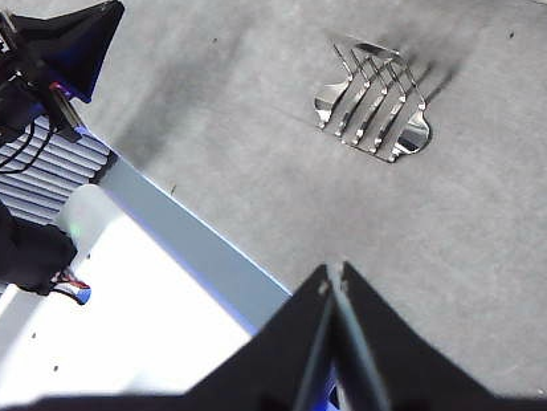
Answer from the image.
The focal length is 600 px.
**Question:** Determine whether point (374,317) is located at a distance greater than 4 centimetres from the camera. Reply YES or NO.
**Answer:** YES

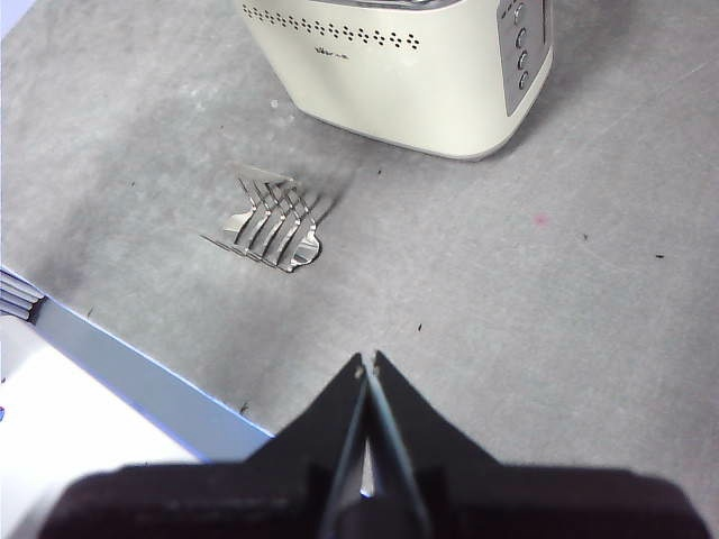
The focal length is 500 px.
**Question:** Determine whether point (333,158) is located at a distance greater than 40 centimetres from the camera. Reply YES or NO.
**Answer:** YES

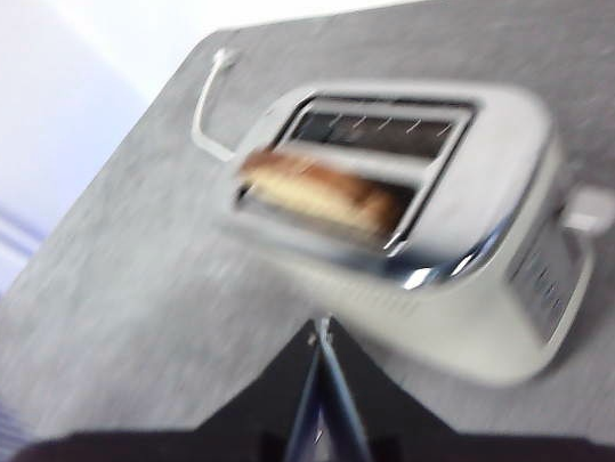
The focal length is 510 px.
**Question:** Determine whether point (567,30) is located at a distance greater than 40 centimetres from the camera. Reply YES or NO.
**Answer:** YES

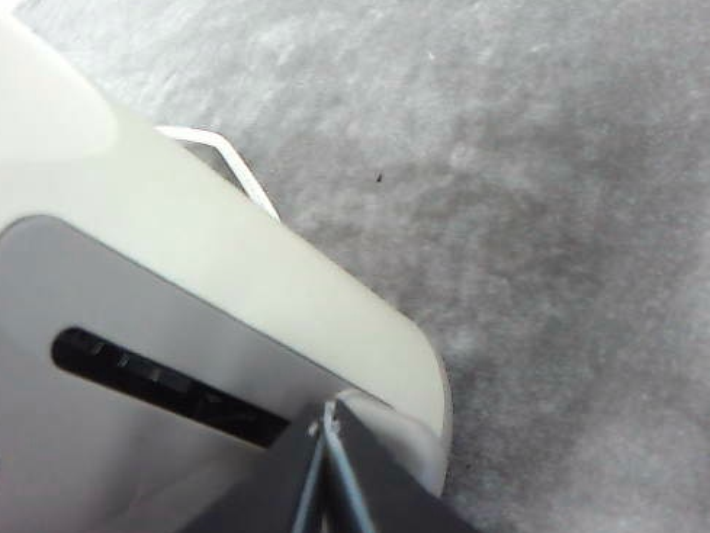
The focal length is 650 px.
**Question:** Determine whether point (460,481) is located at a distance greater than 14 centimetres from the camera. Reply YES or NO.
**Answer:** YES

